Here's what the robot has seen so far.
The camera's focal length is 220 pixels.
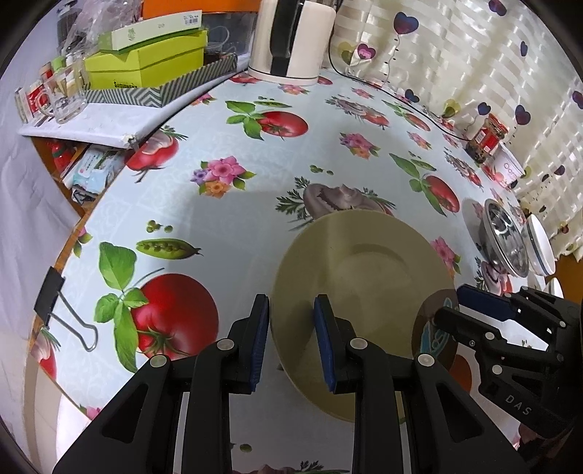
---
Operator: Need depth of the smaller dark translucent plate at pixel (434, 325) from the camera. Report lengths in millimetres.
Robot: about 134 millimetres
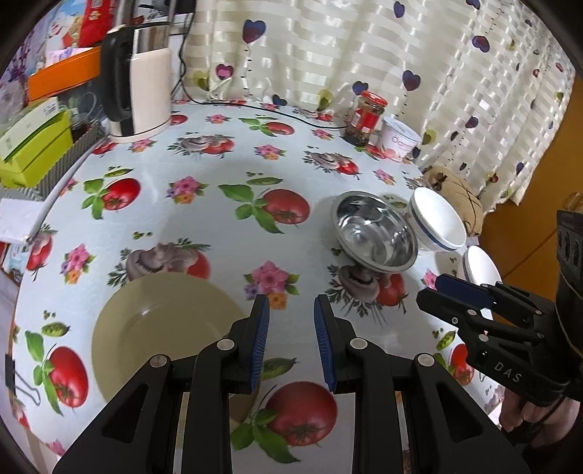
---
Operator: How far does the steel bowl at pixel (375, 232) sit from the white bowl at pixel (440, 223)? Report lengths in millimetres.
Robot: about 126 millimetres
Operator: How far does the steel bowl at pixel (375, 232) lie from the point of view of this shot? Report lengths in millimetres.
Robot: about 308 millimetres
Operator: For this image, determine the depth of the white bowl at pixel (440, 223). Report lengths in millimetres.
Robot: about 312 millimetres
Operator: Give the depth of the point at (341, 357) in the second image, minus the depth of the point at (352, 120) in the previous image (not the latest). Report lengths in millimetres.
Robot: -230 millimetres
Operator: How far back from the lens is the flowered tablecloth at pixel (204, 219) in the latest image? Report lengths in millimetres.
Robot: about 259 millimetres
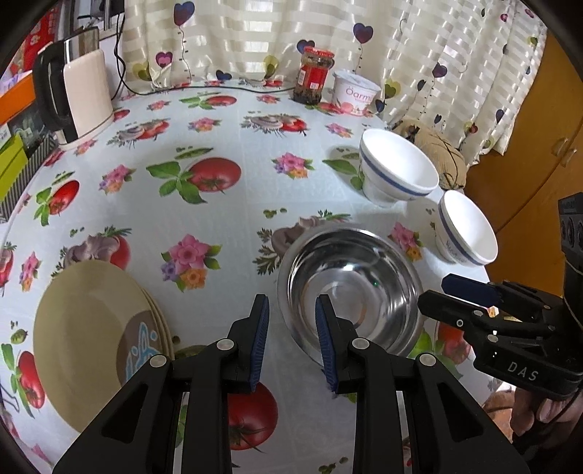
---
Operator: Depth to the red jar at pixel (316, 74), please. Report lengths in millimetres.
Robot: about 364 millimetres
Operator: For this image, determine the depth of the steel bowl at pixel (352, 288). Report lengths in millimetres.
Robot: about 204 millimetres
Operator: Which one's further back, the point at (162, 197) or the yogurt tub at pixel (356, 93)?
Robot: the yogurt tub at pixel (356, 93)
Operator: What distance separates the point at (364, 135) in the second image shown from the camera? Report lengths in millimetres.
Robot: about 465 millimetres
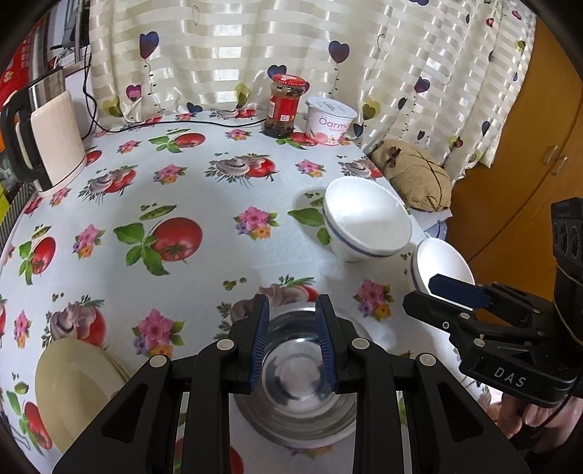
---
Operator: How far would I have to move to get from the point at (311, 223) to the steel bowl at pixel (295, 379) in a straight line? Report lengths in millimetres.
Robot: about 199 millimetres
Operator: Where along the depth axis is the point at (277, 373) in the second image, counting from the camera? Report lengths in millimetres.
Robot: about 180 millimetres
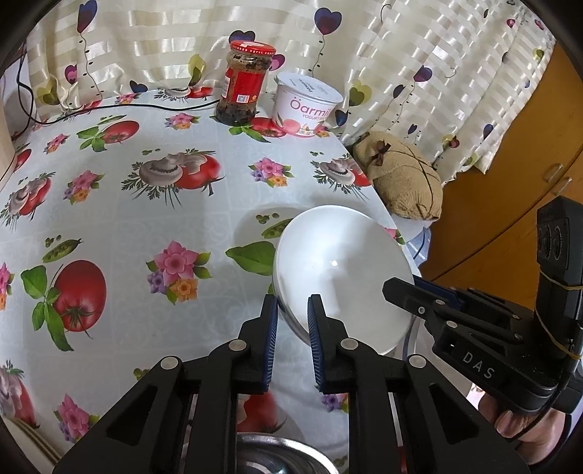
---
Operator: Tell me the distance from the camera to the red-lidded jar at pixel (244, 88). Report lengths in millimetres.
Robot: about 254 millimetres
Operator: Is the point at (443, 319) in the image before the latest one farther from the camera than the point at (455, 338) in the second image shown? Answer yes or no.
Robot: no
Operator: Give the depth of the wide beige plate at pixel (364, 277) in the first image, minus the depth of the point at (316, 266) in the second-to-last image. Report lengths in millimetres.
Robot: -118 millimetres
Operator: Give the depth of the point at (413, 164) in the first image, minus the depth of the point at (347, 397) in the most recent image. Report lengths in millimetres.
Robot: 116 millimetres
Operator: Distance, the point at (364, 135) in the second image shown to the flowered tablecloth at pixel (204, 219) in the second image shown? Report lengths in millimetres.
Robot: about 416 millimetres
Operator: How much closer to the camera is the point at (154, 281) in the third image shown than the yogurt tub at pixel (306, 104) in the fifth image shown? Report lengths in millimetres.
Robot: 117 millimetres
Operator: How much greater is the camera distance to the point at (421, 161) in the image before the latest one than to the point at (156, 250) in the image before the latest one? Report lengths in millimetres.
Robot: about 353 millimetres
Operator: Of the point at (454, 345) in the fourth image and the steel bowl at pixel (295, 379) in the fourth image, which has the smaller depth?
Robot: the point at (454, 345) in the fourth image
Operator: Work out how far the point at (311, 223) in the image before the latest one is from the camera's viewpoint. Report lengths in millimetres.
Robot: about 305 millimetres
